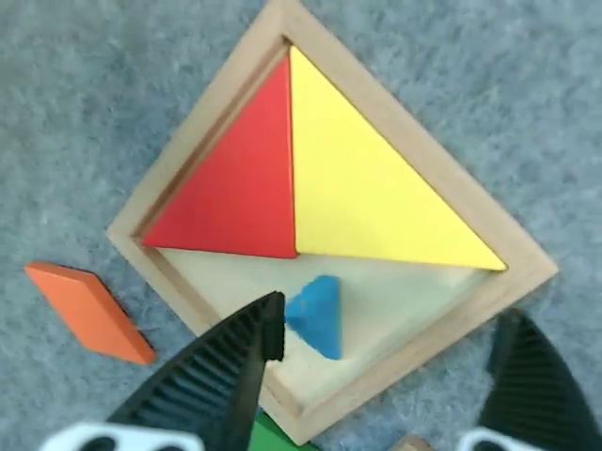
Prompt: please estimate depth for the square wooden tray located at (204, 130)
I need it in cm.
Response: 15.1 cm

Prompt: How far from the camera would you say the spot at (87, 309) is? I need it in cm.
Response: 19.4 cm

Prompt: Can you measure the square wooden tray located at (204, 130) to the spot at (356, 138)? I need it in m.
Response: 0.055 m

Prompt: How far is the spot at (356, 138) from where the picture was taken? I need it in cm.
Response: 13.3 cm

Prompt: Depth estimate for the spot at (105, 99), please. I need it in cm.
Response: 17.3 cm

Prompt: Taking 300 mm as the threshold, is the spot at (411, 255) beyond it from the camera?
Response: No

